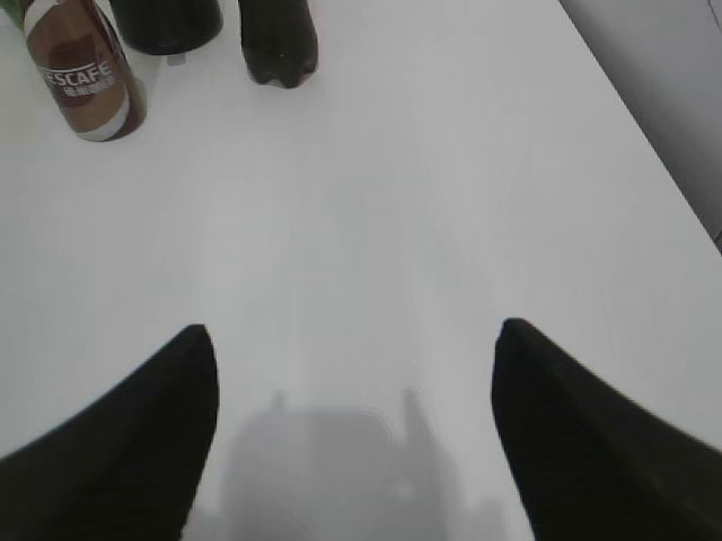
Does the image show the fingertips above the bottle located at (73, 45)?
no
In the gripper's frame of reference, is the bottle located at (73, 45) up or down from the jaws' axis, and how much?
4.8 centimeters up
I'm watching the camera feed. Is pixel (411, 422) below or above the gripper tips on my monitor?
below
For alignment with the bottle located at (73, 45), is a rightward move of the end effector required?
no
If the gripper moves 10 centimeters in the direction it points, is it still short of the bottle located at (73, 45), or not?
yes
